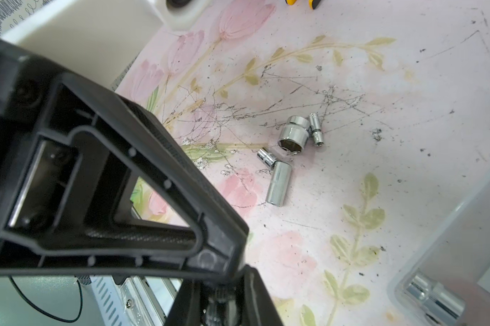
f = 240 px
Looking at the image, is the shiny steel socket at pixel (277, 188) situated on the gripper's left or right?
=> right
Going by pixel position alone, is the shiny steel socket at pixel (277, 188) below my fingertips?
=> no
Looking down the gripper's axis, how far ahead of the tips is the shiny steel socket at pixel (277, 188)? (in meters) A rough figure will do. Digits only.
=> 0.16
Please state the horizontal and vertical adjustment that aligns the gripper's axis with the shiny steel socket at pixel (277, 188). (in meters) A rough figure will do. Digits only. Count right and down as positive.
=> [0.06, 0.07]
